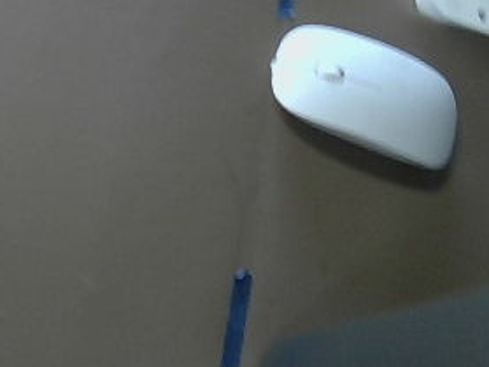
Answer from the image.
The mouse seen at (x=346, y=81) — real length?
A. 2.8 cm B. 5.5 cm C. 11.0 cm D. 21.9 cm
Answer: C
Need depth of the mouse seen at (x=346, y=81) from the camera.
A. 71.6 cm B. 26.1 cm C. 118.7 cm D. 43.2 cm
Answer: D
